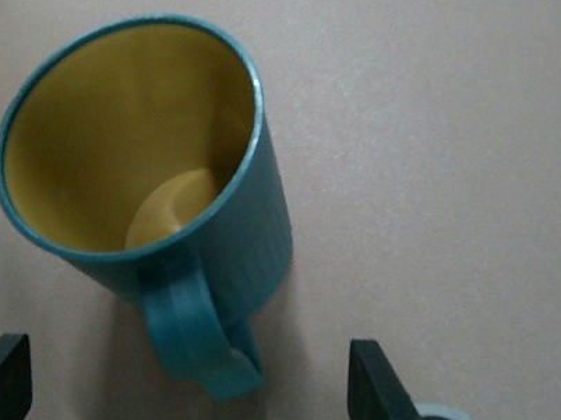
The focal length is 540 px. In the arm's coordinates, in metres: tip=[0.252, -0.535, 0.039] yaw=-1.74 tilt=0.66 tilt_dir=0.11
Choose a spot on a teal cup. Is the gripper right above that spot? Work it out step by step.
Teal cup: pixel (134, 163)
Spot straight below the gripper: (190, 368)
Gap right in the image ~ -0.031 m
Gap up in the image ~ 0.086 m
Image right, in the arm's axes = (cos(yaw), sin(yaw)) = (cos(-1.74), sin(-1.74)) = (-0.168, -0.986)
Image up, in the arm's axes = (-sin(yaw), cos(yaw)) = (0.986, -0.168)
Move = gap right * image right + gap up * image up = -0.031 * (-0.168, -0.986) + 0.086 * (0.986, -0.168) = (0.090, 0.016) m
Target = tip + move = (0.252, -0.535) + (0.090, 0.016) = (0.342, -0.519) m
Length of the move = sqrt(0.090**2 + 0.016**2) = 0.091 m
Lined up (within 0.02 m)? 0.091 >= 0.02, so no
